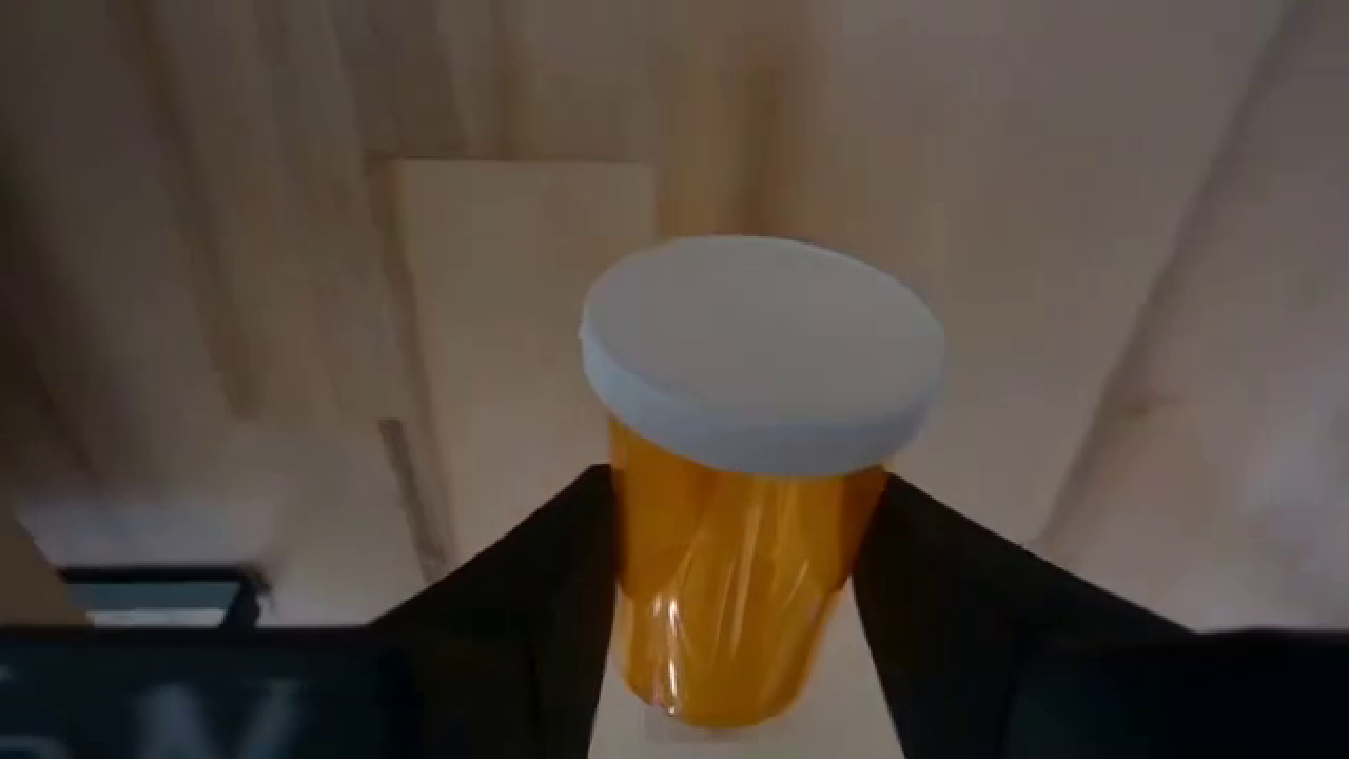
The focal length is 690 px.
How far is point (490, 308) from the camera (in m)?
0.122
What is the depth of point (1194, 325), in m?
0.134
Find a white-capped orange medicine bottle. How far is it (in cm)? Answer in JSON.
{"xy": [761, 346], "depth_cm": 7.8}
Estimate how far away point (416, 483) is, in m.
0.145
